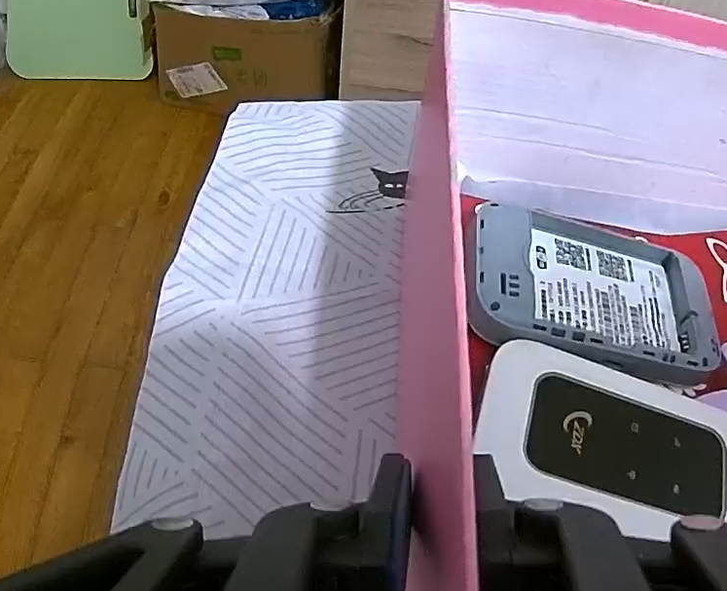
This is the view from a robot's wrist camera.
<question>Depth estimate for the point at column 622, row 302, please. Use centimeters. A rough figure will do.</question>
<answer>around 25 cm</answer>
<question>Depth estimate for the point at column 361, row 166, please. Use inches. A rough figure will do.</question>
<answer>around 12 in</answer>
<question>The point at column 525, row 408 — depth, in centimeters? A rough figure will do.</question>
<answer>around 21 cm</answer>
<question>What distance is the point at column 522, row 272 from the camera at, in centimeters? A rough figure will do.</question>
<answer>around 25 cm</answer>
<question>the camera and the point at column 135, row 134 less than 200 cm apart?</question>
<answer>yes</answer>
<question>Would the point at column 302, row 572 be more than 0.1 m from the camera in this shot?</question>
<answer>no</answer>
